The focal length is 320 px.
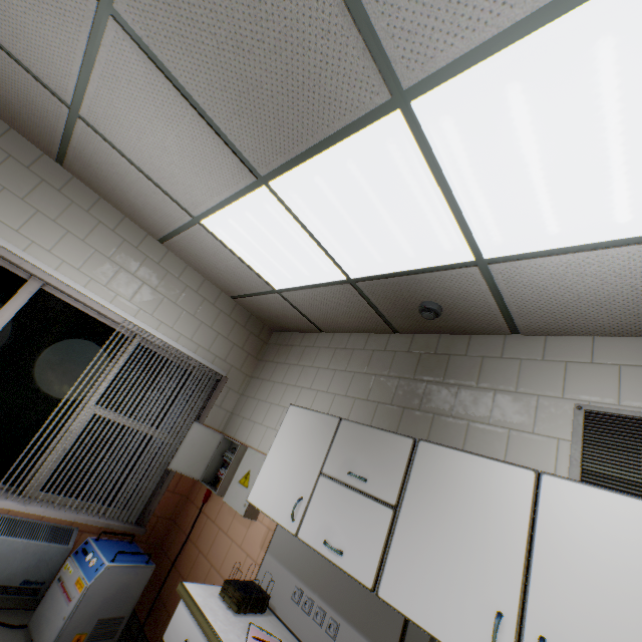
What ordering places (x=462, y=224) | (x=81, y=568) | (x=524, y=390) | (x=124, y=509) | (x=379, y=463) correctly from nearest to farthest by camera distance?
(x=462, y=224) → (x=379, y=463) → (x=524, y=390) → (x=81, y=568) → (x=124, y=509)

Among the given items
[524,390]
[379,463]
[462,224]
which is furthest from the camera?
[524,390]

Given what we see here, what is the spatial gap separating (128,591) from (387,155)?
3659 mm

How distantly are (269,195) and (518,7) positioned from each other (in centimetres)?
148

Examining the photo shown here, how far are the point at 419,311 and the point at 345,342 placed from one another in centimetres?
112

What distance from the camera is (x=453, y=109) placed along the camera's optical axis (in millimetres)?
1257

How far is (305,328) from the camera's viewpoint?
12.7 feet

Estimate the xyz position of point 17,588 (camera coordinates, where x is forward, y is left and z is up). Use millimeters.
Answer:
(2559, 2419, -2131)

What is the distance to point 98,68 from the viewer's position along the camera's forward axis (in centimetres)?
178

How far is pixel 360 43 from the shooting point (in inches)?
47.0

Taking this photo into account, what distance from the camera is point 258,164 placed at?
1.91 metres

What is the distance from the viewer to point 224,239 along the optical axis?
2832mm

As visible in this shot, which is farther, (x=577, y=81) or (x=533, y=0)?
(x=577, y=81)

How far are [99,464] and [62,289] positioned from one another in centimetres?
174

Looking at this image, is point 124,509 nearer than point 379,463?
No

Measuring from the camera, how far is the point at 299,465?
2.33 metres

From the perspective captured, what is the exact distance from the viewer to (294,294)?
3.21m

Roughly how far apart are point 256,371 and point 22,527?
246cm

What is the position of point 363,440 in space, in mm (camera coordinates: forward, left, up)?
(2115, -281, -790)

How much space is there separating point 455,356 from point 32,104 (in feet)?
11.9

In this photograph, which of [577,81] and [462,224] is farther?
[462,224]

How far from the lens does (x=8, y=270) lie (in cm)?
279

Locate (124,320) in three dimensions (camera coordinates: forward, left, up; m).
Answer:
(3.11, 1.90, 0.00)
